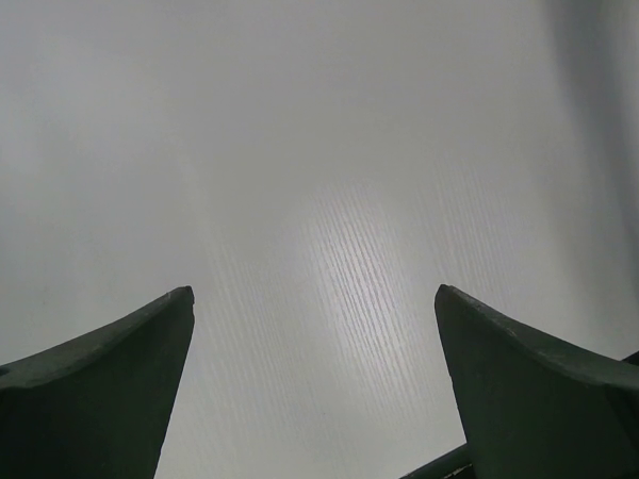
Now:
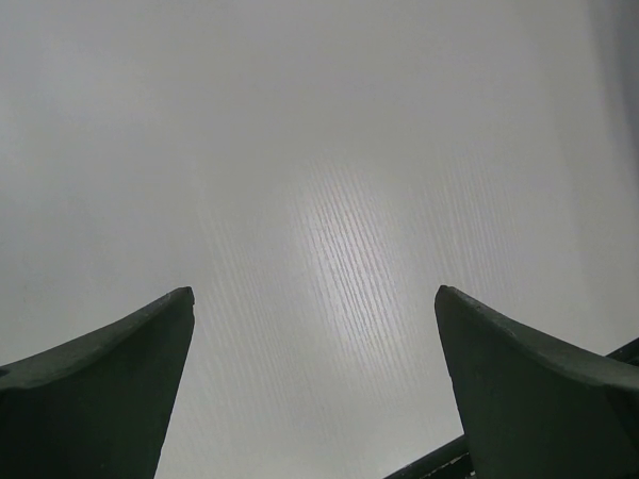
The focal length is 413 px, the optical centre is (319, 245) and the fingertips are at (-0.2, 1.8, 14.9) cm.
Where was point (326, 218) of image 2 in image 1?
[326, 229]
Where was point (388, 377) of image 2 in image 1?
[388, 383]
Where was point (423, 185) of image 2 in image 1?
[419, 197]
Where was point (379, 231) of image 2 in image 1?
[378, 242]
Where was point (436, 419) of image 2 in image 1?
[437, 427]
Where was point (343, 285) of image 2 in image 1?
[343, 294]
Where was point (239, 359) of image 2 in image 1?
[242, 363]
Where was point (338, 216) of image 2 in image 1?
[338, 227]
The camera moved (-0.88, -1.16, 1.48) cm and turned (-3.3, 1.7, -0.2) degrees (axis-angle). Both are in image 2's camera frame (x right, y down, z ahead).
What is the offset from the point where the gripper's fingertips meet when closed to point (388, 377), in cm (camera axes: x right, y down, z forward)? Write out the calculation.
Same point in image 1: (388, 383)
Lens distortion: small
With the camera's turn undone = (388, 383) rotated by (3.3, -1.7, 0.2) degrees = (374, 357)
Shift in y = 357 - 377 = -20 px
Pixels from centre = 357 - 245 = 112 px
Depth = (focal length · move down - pixels from centre · move ahead) / shift = (413 · (-1.16) - 112 · 1.48) / (-20) = (-479.08 - 165.76) / (-20) = -644.84 / (-20) = 32.2 cm
Right of the camera = (x - centre x) · depth / focal length = (388 - 319) · 32.2 / 413 = 5.4 cm
Down from the camera = (y - centre y) · depth / focal length = (377 - 245) · 32.2 / 413 = 10.3 cm
Offset = (right, down, depth) - fingertips = (5.4, 10.3, 32.2) - (-0.2, 1.8, 14.9) = (5.6, 8.5, 17.3) cm
Would closing now pinch that exact spot? no
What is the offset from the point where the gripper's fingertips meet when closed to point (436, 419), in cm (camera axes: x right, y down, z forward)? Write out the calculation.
Same point in image 1: (437, 427)
Lens distortion: small
With the camera's turn undone = (437, 427) rotated by (3.3, -1.7, 0.2) degrees = (421, 398)
Shift in y = 398 - 419 = -21 px
Pixels from centre = 398 - 245 = 153 px
Depth = (focal length · move down - pixels from centre · move ahead) / shift = (413 · (-1.16) - 153 · 1.48) / (-21) = (-479.08 - 226.44) / (-21) = -705.52 / (-21) = 33.6 cm
Right of the camera ≈ 9.6 cm
Down from the camera ≈ 14.3 cm
Offset = (right, down, depth) - fingertips = (9.6, 14.3, 33.6) - (-0.2, 1.8, 14.9) = (9.8, 12.5, 18.7) cm
Would closing now pinch that exact spot? no
